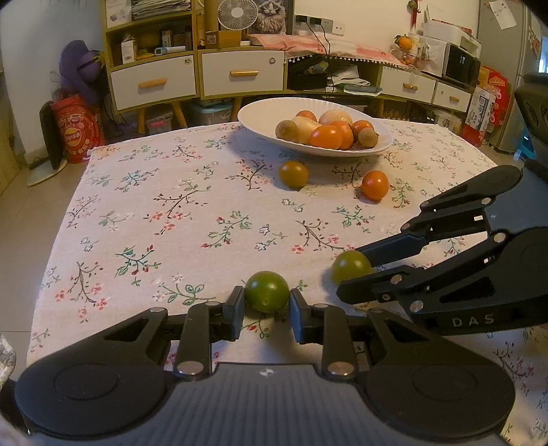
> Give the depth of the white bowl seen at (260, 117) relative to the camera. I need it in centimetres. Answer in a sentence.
The white bowl seen at (260, 117) appears at a camera distance of 34.0 centimetres.
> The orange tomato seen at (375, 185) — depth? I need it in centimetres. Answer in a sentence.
From where the picture was taken, the orange tomato seen at (375, 185) is about 24.6 centimetres away.
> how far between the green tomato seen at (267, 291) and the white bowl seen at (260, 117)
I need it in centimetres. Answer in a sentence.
The straight-line distance between the green tomato seen at (267, 291) and the white bowl seen at (260, 117) is 27.8 centimetres.
